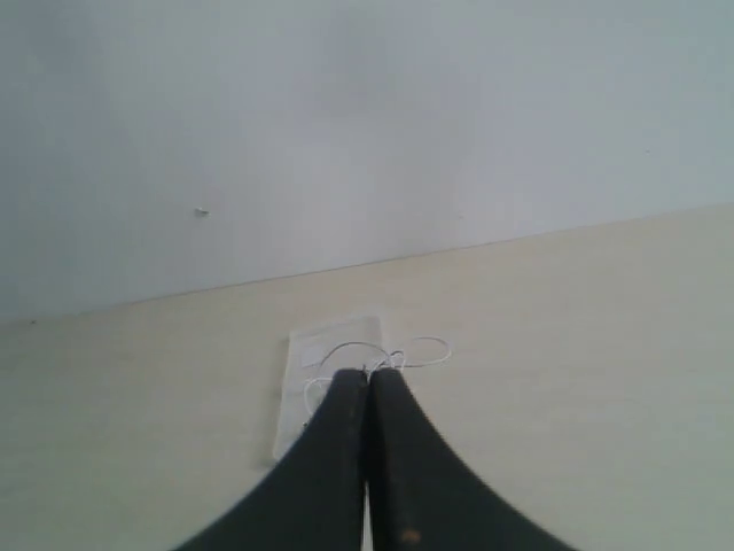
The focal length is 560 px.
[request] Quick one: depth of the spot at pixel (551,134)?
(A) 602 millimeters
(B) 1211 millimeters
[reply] A
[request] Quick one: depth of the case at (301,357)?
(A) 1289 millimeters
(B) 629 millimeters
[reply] B
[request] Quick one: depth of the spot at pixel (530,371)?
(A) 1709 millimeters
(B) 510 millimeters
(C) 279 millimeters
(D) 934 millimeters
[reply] B
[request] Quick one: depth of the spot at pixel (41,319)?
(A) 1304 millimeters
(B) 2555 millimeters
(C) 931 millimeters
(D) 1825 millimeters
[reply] C
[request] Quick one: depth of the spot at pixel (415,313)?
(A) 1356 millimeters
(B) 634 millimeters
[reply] B
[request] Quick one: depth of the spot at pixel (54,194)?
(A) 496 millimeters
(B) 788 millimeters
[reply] B
